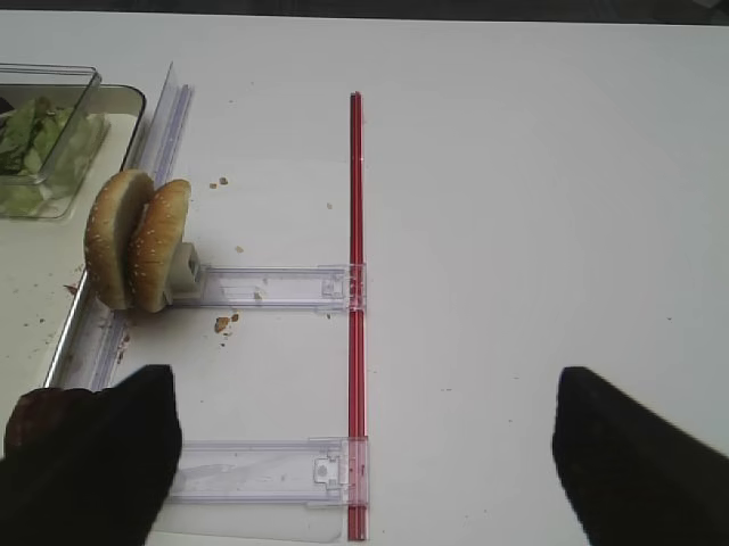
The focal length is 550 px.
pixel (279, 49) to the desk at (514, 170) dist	10.9 inches
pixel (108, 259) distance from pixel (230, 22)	15.1 inches
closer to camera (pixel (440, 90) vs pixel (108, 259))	Pixel (108, 259)
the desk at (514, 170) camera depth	19.2 inches
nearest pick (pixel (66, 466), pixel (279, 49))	Pixel (66, 466)
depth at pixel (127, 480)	3.8 inches
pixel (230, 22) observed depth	23.8 inches
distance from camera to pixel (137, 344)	14.4 inches
